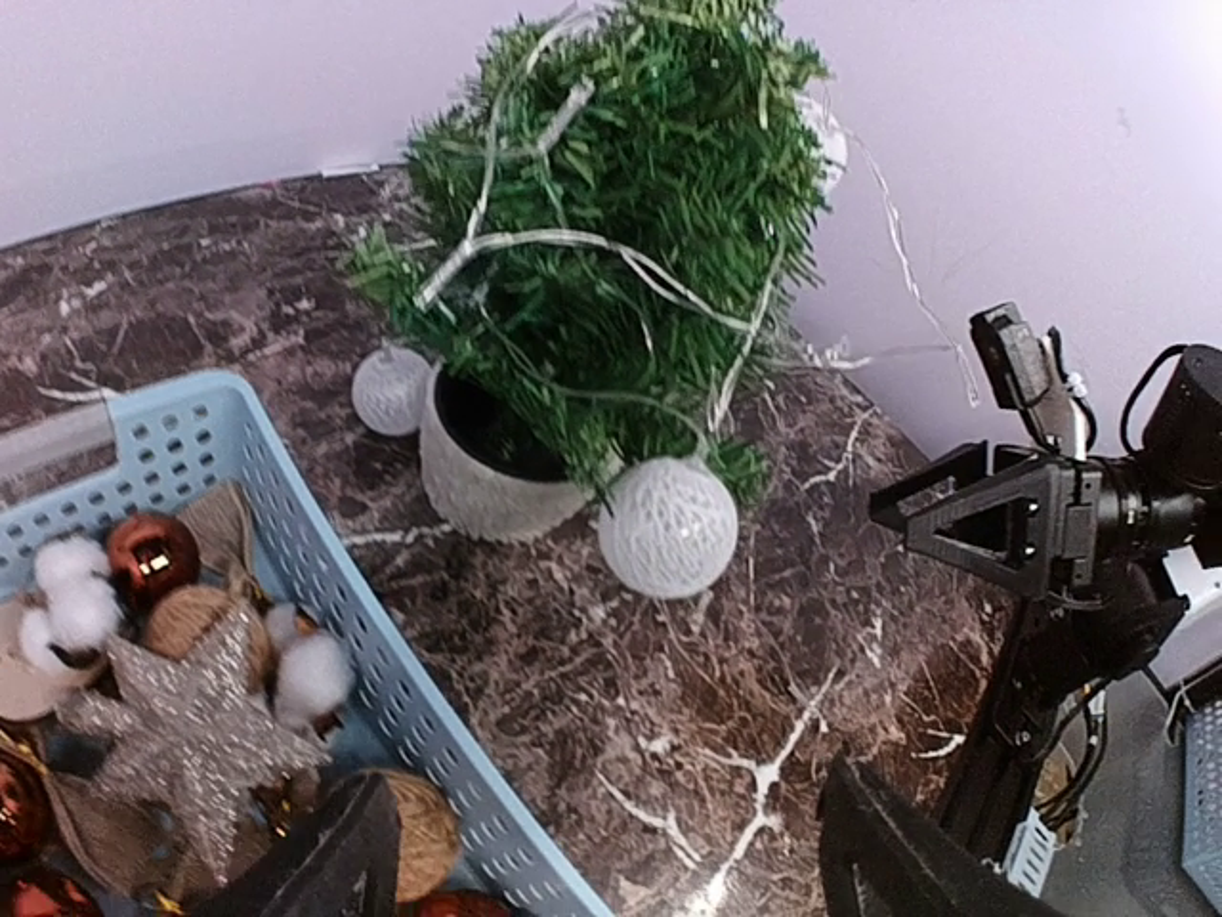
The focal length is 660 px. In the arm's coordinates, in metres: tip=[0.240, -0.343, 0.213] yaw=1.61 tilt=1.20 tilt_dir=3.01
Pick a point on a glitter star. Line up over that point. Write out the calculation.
Glitter star: pixel (197, 740)
Going straight down, the gripper lands at: (436, 886)
Offset right in the image ≈ -0.093 m
Offset up in the image ≈ 0.033 m
Image right, in the arm's axes = (cos(yaw), sin(yaw)) = (cos(1.61), sin(1.61)) = (-0.039, 0.999)
Image up, in the arm's axes = (-sin(yaw), cos(yaw)) = (-0.999, -0.039)
Move = offset right × image right + offset up × image up = -0.093 × (-0.039, 0.999) + 0.033 × (-0.999, -0.039) = (-0.029, -0.094) m
Goal = tip + move = (0.240, -0.343) + (-0.029, -0.094) = (0.211, -0.437) m
Distance to move = √((-0.029)² + (-0.094)²) = 0.098 m
Already lined up (within 0.02 m)? 0.098 ≥ 0.02, so no
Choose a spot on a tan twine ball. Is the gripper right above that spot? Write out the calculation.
Tan twine ball: pixel (430, 845)
Going straight down, the gripper lands at: (436, 886)
Offset right in the image ≈ -0.005 m
Offset up in the image ≈ 0.014 m
Image right, in the arm's axes = (cos(yaw), sin(yaw)) = (cos(1.61), sin(1.61)) = (-0.039, 0.999)
Image up, in the arm's axes = (-sin(yaw), cos(yaw)) = (-0.999, -0.039)
Move = offset right × image right + offset up × image up = -0.005 × (-0.039, 0.999) + 0.014 × (-0.999, -0.039) = (-0.014, -0.006) m
Goal = tip + move = (0.240, -0.343) + (-0.014, -0.006) = (0.226, -0.349) m
Distance to move = √((-0.014)² + (-0.006)²) = 0.015 m
Lined up (within 0.02 m)? 0.015 < 0.02, so yes
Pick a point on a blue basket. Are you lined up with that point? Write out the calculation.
Blue basket: pixel (184, 434)
Going straight down, the gripper lands at: (436, 886)
Offset right in the image ≈ -0.145 m
Offset up in the image ≈ 0.162 m
Image right, in the arm's axes = (cos(yaw), sin(yaw)) = (cos(1.61), sin(1.61)) = (-0.039, 0.999)
Image up, in the arm's axes = (-sin(yaw), cos(yaw)) = (-0.999, -0.039)
Move = offset right × image right + offset up × image up = -0.145 × (-0.039, 0.999) + 0.162 × (-0.999, -0.039) = (-0.156, -0.151) m
Goal = tip + move = (0.240, -0.343) + (-0.156, -0.151) = (0.084, -0.494) m
Distance to move = √((-0.156)² + (-0.151)²) = 0.217 m
Lined up (within 0.02 m)? 0.217 ≥ 0.02, so no
